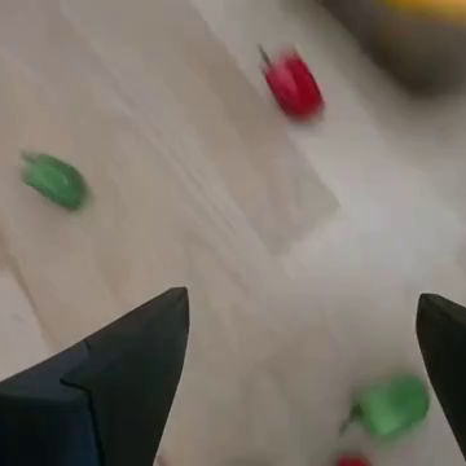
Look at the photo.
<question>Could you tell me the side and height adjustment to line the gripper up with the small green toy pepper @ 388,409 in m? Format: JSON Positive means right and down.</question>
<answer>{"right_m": 0.044, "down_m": 0.086}</answer>
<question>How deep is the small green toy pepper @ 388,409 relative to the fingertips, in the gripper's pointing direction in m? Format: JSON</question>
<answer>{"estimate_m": 0.056}</answer>
